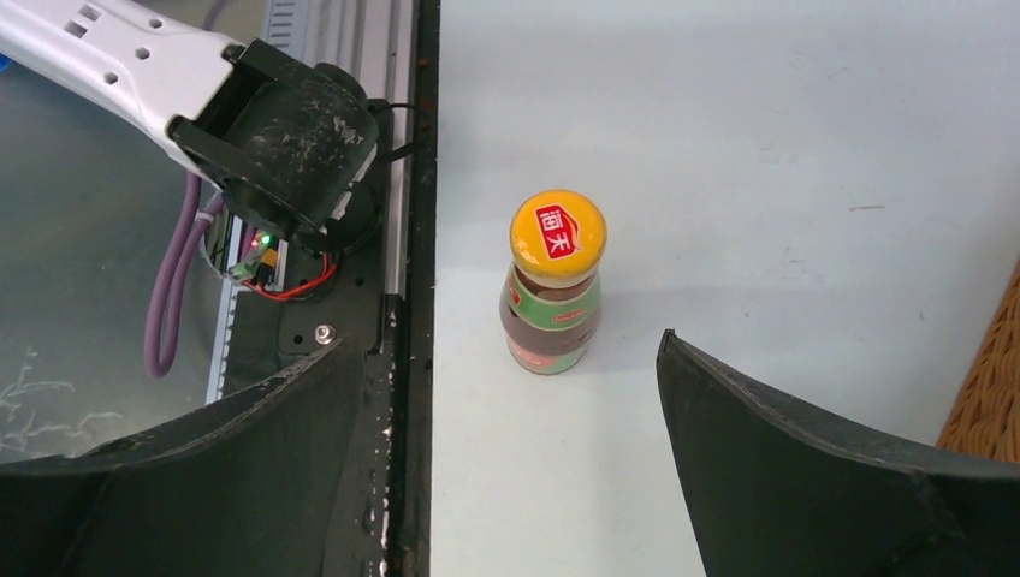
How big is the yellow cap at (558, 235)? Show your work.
Actual size ≈ 3.3 cm
Edges: (558, 190), (558, 285)
Size in the image = 285 - 190 = 95 px
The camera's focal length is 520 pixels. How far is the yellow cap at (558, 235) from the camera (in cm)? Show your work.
Depth = focal length · actual size / size in the image = 520 · 3.3 / 95 = 18.1 cm
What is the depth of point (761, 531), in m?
0.09
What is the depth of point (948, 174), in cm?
37.8
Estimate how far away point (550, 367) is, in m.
0.31
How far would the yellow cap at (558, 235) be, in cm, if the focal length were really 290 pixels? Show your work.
Depth = focal length · actual size / size in the image = 290 · 3.3 / 95 = 10.1 cm
